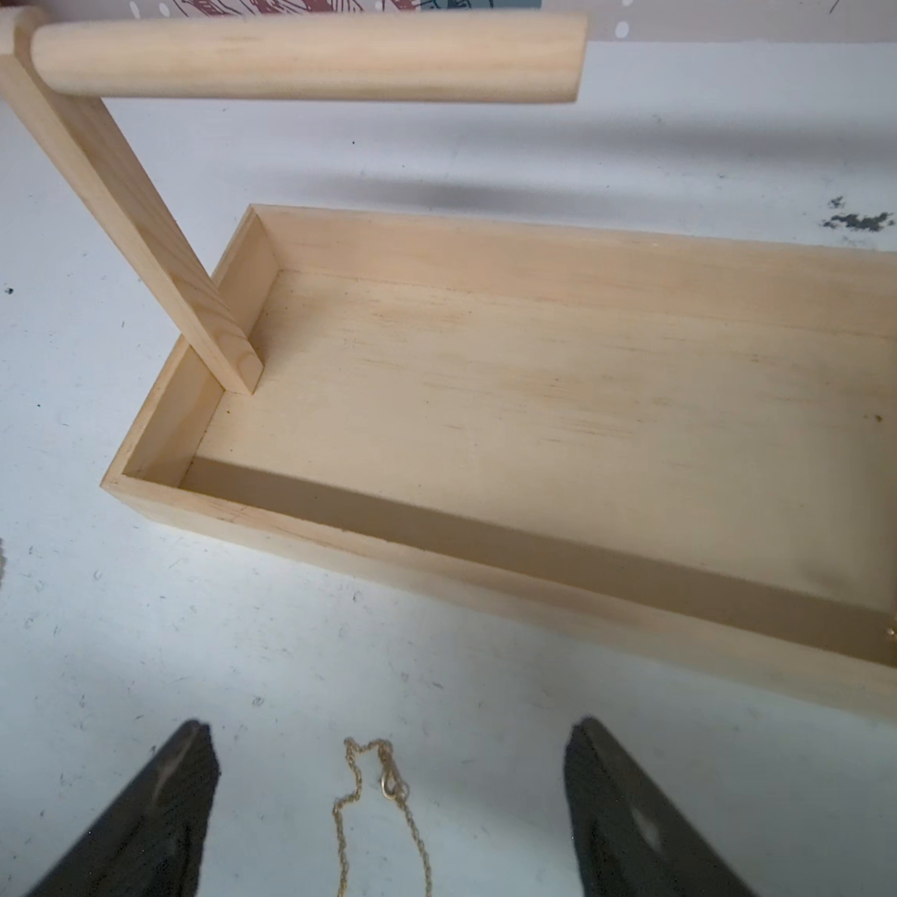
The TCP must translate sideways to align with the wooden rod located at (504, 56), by 2.2 cm right.
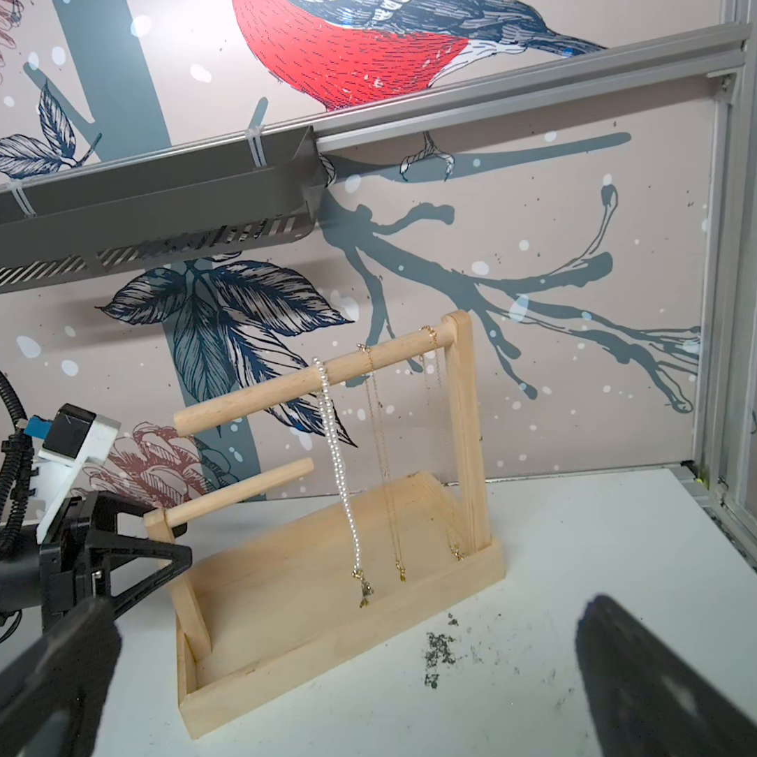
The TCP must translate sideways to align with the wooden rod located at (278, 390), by 5.2 cm left.
